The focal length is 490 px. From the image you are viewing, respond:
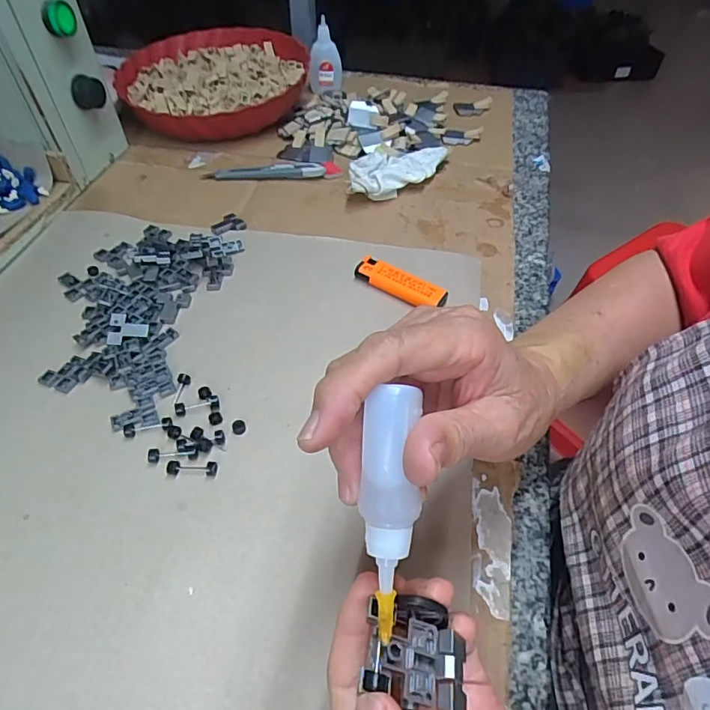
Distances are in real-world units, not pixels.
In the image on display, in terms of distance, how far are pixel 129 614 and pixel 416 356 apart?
0.713 ft

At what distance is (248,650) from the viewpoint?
0.253 meters

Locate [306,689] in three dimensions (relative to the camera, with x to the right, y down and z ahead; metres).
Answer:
(-0.024, 0.166, 0.243)

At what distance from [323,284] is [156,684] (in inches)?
11.72

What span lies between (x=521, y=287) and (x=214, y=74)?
1.583 feet

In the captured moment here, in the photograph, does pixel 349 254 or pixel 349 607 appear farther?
pixel 349 254

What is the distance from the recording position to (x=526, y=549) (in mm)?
296

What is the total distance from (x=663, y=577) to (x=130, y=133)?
65.8 cm

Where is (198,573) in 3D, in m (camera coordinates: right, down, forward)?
(-0.088, 0.123, 0.275)

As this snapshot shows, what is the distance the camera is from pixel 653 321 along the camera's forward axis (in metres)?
0.309

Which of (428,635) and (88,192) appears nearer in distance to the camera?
(428,635)

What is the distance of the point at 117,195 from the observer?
51.0 cm

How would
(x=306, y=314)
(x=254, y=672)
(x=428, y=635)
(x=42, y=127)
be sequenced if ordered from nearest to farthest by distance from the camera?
(x=428, y=635), (x=254, y=672), (x=306, y=314), (x=42, y=127)

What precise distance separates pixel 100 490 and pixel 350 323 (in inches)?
8.43

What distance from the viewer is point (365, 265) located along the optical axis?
0.422 meters

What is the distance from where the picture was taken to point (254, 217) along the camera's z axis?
0.485 metres

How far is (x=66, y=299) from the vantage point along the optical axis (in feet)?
1.371

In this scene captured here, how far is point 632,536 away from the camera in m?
0.215

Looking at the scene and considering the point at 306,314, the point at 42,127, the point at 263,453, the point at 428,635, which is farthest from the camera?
the point at 42,127

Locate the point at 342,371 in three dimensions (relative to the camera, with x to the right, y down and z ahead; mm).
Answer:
(-4, 6, 171)

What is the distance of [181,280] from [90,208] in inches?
6.39

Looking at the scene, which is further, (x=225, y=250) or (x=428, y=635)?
(x=225, y=250)

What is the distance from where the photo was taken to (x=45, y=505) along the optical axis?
304 millimetres
